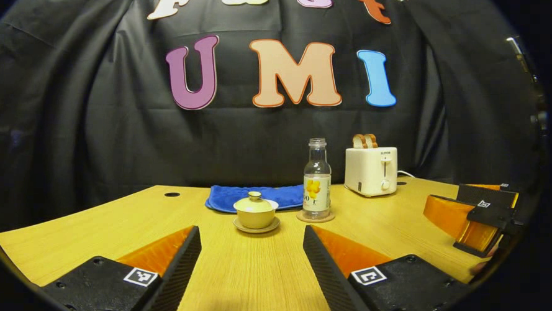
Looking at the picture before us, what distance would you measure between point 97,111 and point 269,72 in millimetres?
733

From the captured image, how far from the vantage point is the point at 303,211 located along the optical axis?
43.5cm

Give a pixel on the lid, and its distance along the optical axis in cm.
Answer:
(256,202), 35.8 cm

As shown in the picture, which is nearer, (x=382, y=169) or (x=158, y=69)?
(x=382, y=169)

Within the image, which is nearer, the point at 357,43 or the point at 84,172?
the point at 84,172

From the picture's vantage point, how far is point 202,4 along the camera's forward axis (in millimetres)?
648

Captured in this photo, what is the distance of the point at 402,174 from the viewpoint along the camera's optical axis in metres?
0.78

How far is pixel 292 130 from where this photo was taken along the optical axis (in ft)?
2.40

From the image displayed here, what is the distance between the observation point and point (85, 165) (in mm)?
529

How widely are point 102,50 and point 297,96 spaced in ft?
3.01

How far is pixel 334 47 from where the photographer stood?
70.0cm

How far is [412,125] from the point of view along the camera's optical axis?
744 mm

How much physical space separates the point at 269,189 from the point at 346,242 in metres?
0.48

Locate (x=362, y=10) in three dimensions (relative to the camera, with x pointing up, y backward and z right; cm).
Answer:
(81.6, -68.8, 48.2)

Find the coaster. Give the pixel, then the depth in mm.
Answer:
(316, 218), 412 mm

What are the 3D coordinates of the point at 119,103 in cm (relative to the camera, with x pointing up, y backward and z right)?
(24.2, -62.0, -65.5)

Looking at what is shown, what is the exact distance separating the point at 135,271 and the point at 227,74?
75.9 centimetres

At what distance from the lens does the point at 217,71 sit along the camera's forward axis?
0.68 metres

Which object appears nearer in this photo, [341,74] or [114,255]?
[114,255]
